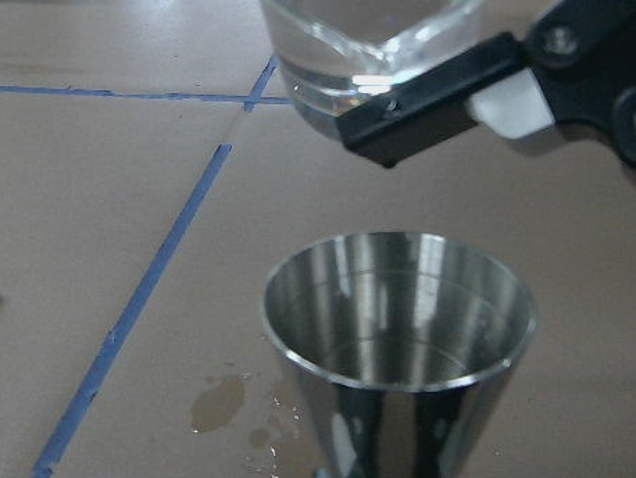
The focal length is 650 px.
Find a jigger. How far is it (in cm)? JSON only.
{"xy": [400, 335], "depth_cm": 19.2}
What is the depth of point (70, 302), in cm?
37.1
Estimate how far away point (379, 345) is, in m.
0.194
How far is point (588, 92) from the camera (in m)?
0.112
